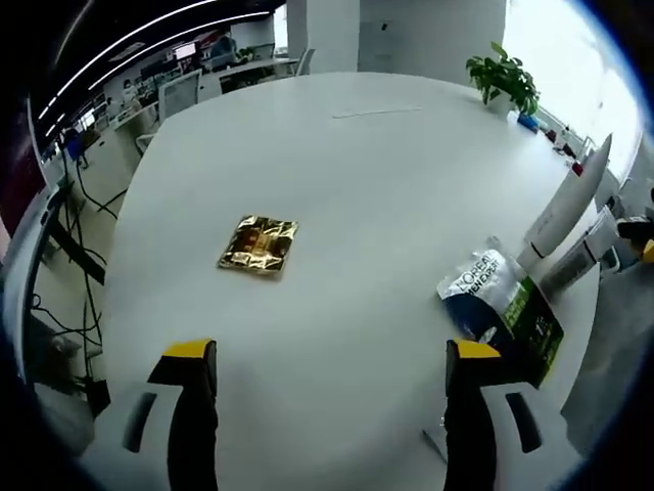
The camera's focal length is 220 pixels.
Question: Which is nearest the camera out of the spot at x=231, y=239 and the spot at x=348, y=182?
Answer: spot at x=231, y=239

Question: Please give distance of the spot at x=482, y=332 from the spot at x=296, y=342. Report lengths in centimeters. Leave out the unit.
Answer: 14.9

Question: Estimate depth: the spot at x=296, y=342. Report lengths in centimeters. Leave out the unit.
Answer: 14.3

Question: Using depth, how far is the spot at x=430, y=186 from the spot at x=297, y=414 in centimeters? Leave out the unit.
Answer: 27.4

